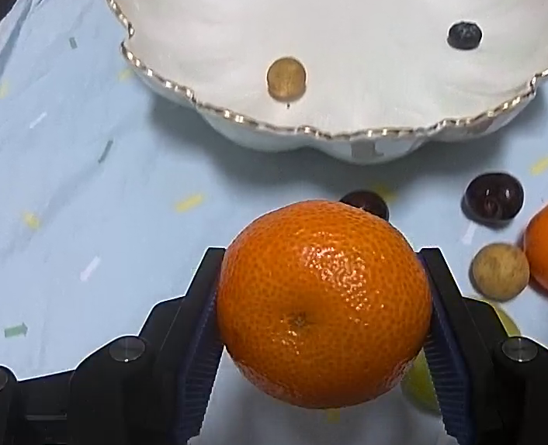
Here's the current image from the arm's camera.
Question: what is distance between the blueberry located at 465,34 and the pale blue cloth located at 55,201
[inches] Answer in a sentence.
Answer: The actual distance between the blueberry located at 465,34 and the pale blue cloth located at 55,201 is close to 10.5 inches.

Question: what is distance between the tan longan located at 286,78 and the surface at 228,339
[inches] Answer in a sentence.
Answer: The actual distance between the tan longan located at 286,78 and the surface at 228,339 is close to 7.4 inches.

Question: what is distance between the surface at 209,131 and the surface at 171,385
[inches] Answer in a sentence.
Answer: The actual distance between the surface at 209,131 and the surface at 171,385 is close to 8.1 inches.

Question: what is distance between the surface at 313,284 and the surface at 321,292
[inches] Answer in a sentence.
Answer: The actual distance between the surface at 313,284 and the surface at 321,292 is close to 0.1 inches.

